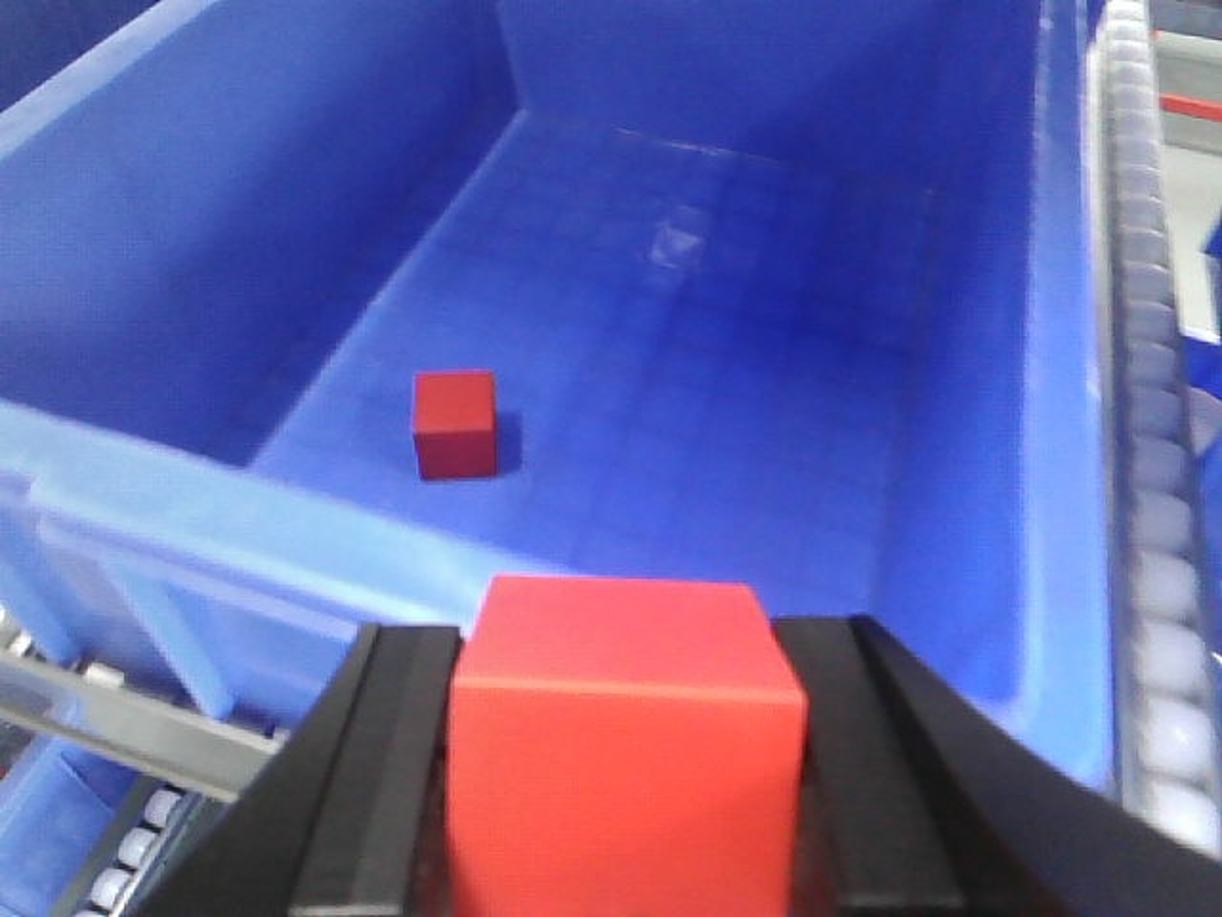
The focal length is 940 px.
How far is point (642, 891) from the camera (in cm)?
9.7
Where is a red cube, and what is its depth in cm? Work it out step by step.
Pixel: (455, 402)
Edge pixels: (454, 371), (454, 476)
Size in the image = 476 - 371 = 105 px
Actual size ≈ 4.8 cm
Distance from the camera = focal length · actual size / size in the image = 940 · 4.8 / 105 = 43.0 cm
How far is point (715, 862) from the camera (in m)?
0.095
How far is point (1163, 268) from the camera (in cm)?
57.3
